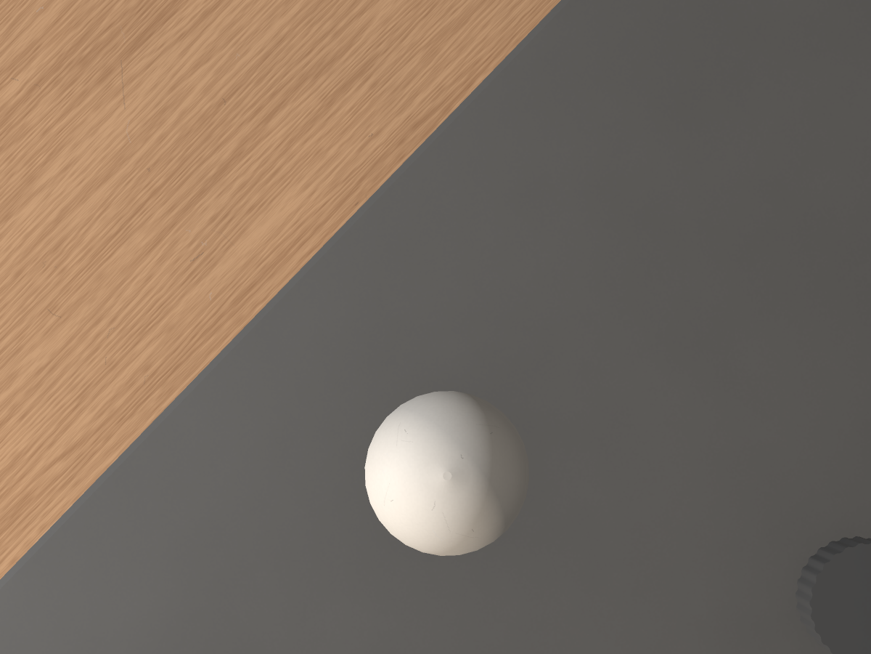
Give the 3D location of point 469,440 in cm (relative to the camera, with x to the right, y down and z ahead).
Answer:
(0.9, 2.9, 56.4)

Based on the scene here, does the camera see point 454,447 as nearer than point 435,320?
Yes

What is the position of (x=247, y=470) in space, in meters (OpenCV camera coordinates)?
(-0.051, 0.039, 0.604)

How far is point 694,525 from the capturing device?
0.603 m

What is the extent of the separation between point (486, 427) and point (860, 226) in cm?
12.1

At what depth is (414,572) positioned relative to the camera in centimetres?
60.3

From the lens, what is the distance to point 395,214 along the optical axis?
606 mm

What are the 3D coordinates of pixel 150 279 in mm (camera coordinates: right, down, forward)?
(-177, -30, 1391)

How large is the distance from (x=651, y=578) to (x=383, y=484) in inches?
3.30

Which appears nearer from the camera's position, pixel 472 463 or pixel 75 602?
pixel 472 463

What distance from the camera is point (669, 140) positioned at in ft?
1.988

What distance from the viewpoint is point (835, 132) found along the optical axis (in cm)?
60.6

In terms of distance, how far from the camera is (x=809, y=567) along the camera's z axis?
59.6 cm

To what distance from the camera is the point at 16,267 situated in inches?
54.80

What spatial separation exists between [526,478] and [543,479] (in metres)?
0.028

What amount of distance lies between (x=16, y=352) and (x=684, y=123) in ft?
2.798

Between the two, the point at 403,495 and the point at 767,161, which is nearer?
the point at 403,495

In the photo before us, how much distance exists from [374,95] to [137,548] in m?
0.818

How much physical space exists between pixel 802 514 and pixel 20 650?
21.4 centimetres

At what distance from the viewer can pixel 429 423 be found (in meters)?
0.566

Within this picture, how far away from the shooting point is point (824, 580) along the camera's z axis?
1.900 ft
